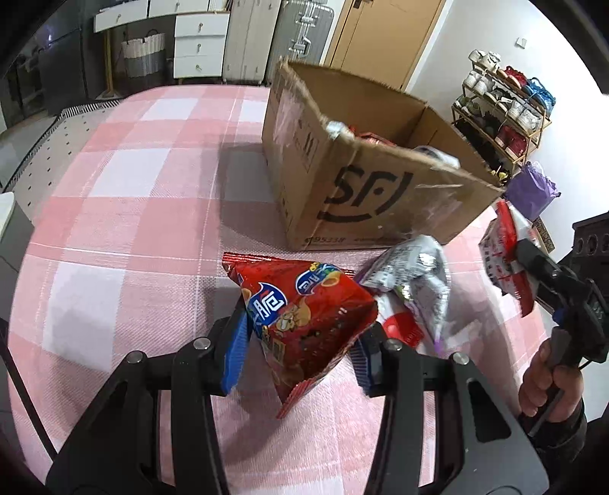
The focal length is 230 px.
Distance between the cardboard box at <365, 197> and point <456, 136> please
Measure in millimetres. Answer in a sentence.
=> Between the cardboard box at <365, 197> and point <456, 136>, the distance is 192 mm.
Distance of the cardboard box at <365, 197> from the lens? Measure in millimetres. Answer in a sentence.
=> The depth of the cardboard box at <365, 197> is 139 mm.
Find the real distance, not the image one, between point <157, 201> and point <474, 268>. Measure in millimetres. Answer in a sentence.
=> Between point <157, 201> and point <474, 268>, the distance is 366 mm.
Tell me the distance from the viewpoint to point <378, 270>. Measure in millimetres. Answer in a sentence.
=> Point <378, 270> appears at a camera distance of 174 mm.
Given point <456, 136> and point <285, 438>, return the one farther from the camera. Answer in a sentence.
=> Depth comparison of point <456, 136> and point <285, 438>: the farther is point <456, 136>.
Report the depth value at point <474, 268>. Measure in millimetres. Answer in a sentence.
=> Measured from the camera, point <474, 268> is 239 mm away.
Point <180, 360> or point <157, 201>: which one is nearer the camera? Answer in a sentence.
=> When point <180, 360> and point <157, 201> are compared by distance to the camera, the closer is point <180, 360>.
